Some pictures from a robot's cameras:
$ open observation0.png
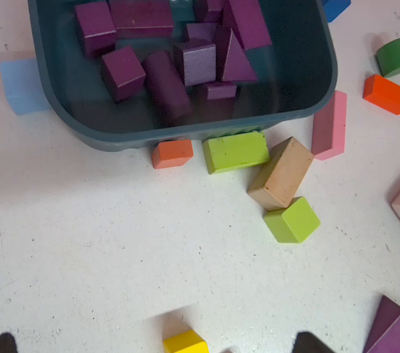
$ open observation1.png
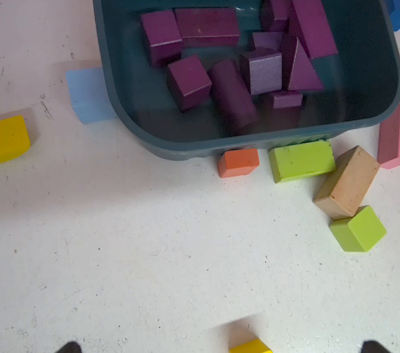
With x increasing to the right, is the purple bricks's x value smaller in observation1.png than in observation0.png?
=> No.
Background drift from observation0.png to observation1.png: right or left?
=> Right.
